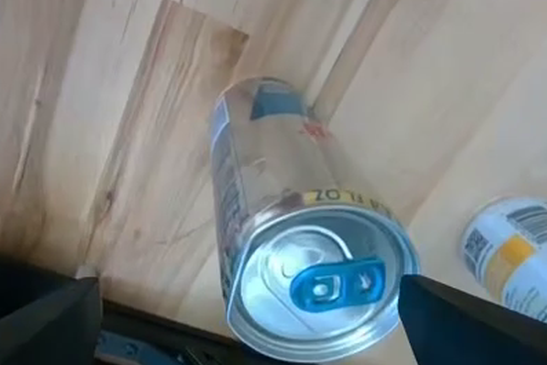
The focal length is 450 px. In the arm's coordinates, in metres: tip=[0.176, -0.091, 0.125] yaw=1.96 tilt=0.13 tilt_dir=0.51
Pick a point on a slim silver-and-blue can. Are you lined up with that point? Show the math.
Slim silver-and-blue can: pixel (313, 266)
Spot straight below the gripper: (252, 280)
Gap right in the image ~ 0.016 m
Gap up in the image ~ 0.004 m
Image right, in the arm's axes = (cos(yaw), sin(yaw)) = (cos(1.96), sin(1.96)) = (-0.379, 0.925)
Image up, in the arm's axes = (-sin(yaw), cos(yaw)) = (-0.925, -0.379)
Move = gap right * image right + gap up * image up = 0.016 * (-0.379, 0.925) + 0.004 * (-0.925, -0.379) = (-0.010, 0.013) m
Goal = tip + move = (0.176, -0.091) + (-0.010, 0.013) = (0.166, -0.078) m
Length of the move = sqrt((-0.010)**2 + 0.013**2) = 0.016 m
Lined up (within 0.02 m)? 0.016 < 0.02, so yes
